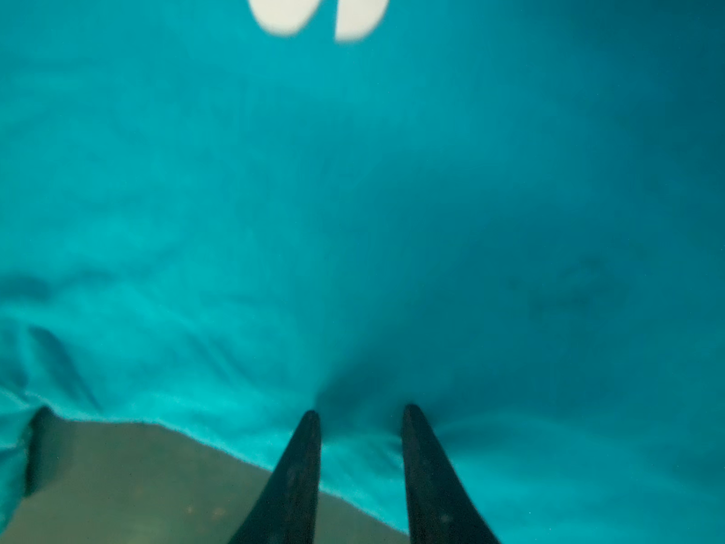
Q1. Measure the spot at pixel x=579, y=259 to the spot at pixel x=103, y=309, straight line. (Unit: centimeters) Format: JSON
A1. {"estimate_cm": 14.1}

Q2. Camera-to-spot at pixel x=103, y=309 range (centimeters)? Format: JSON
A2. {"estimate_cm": 9.5}

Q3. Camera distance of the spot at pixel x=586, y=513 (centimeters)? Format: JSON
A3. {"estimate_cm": 10.5}

